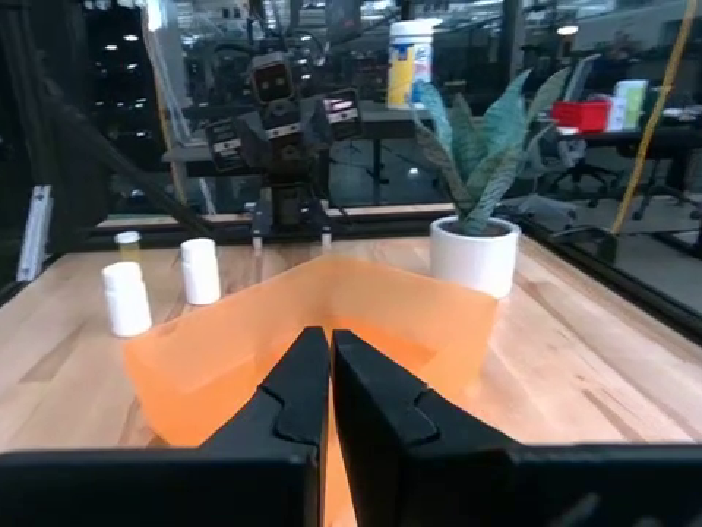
How far laterally do the gripper fingers have to travel to be aligned with the white bottle @ (198, 249), in cm? Reply in plain English. Answer: The lateral move that lines the hand up with the white bottle @ (198, 249) is 11.2 cm to the left.
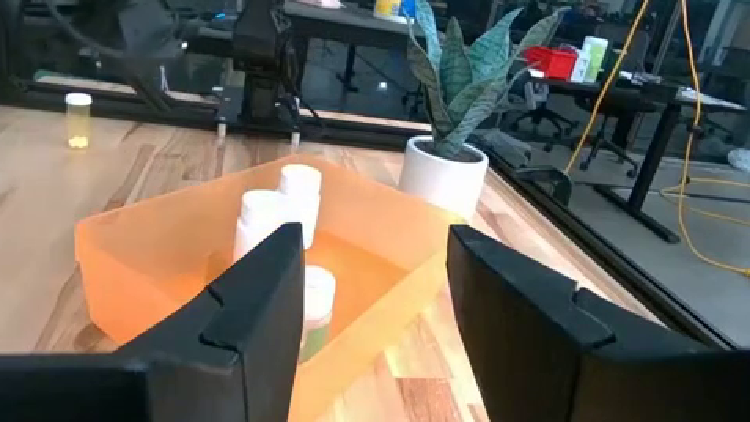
How far laterally do the gripper fingers have to travel to be aligned with the white bottle @ (299, 186), in cm? Reply in plain English. Answer: The lateral move that lines the hand up with the white bottle @ (299, 186) is 3.8 cm to the left.
